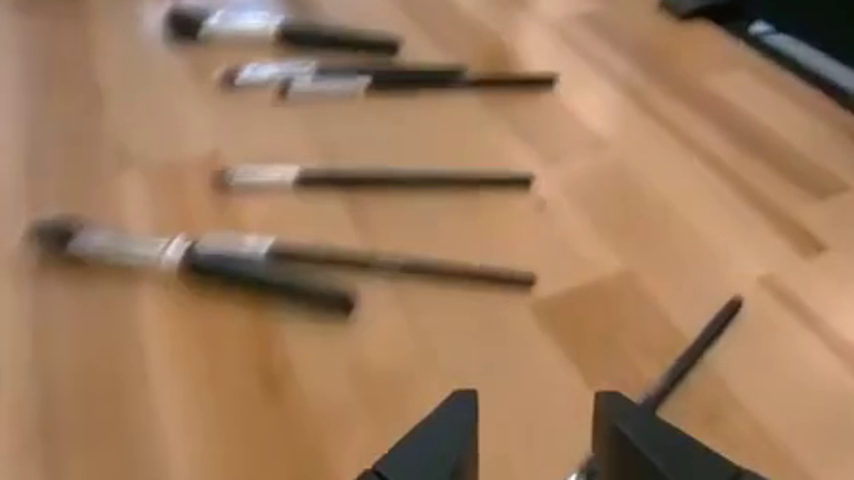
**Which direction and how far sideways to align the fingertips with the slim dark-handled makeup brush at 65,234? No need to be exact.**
7 inches left

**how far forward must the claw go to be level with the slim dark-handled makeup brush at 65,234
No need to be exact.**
approximately 5 inches

